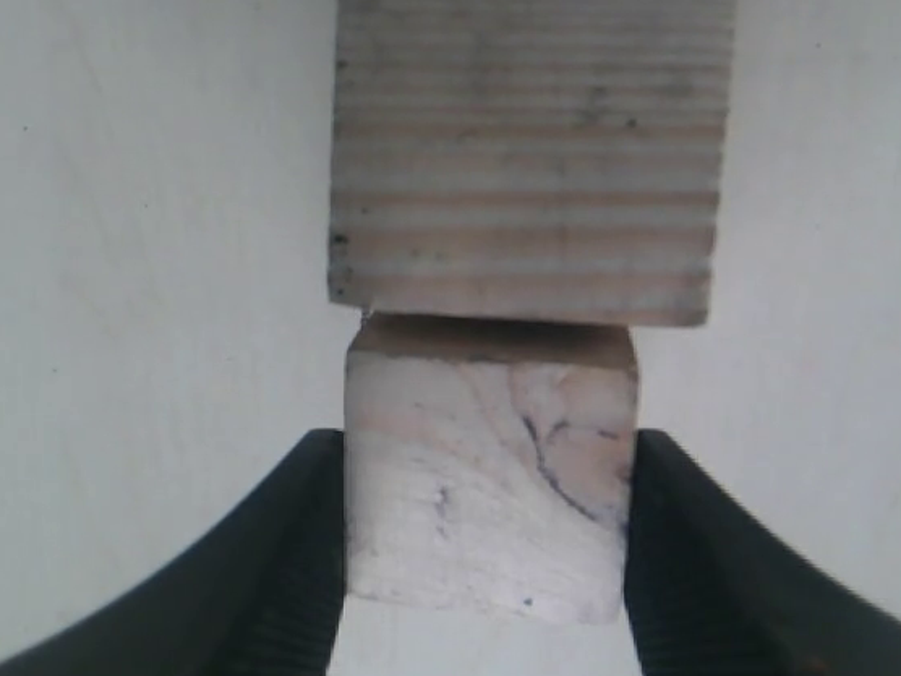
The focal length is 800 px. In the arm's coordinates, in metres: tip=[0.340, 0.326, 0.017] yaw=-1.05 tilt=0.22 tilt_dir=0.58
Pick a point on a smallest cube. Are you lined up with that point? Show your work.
Smallest cube: pixel (490, 493)
Spot straight below the gripper: (478, 480)
Gap right in the picture ≈ 0.002 m
Gap up in the picture ≈ 0.009 m
Picture right, in the arm's axes = (cos(yaw), sin(yaw)) = (cos(-1.05), sin(-1.05)) = (0.498, -0.867)
Picture up, in the arm's axes = (-sin(yaw), cos(yaw)) = (0.867, 0.498)
Move = gap right × picture right + gap up × picture up = 0.002 × (0.498, -0.867) + 0.009 × (0.867, 0.498) = (0.009, 0.003) m
Goal = tip + move = (0.340, 0.326) + (0.009, 0.003) = (0.349, 0.329) m
Distance to move = √(0.009² + 0.003²) = 0.009 m
Lined up (within 0.02 m)? 0.009 < 0.02, so yes
